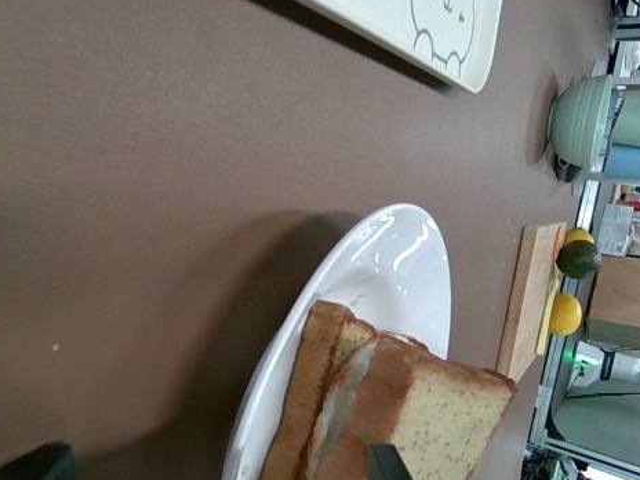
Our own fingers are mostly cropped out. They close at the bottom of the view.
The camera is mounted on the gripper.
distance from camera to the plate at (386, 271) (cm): 26.2
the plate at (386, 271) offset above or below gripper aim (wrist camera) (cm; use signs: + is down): -4.7
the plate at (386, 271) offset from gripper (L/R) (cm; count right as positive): +7.5
